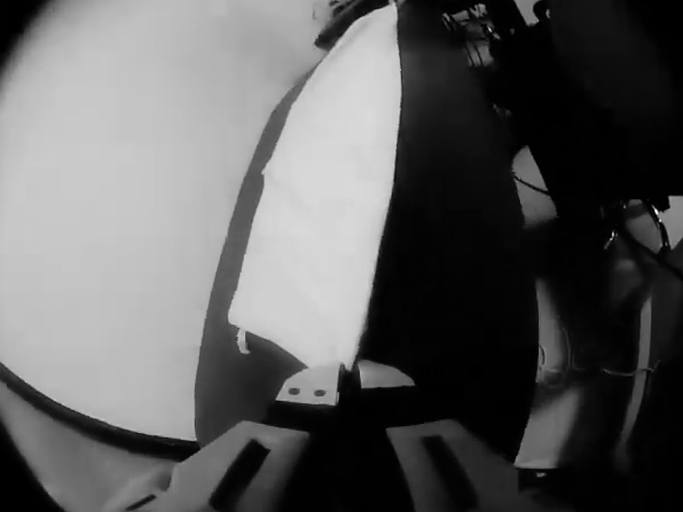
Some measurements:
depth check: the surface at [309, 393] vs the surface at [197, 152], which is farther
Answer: The surface at [197, 152] is the farther one.
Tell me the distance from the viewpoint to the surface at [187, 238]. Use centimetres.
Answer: Close to 58.6 cm.
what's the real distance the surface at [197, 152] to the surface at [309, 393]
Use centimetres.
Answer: It's about 78.2 cm.
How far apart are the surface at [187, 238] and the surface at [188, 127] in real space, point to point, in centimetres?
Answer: I'd say 36.3 cm.
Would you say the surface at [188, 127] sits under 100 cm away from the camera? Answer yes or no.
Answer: Yes.
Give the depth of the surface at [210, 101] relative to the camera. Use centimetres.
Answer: 63.2 cm.
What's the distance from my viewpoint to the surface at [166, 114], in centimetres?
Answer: Around 52.1 cm.
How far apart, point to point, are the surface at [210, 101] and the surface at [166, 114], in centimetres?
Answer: 17.5 cm
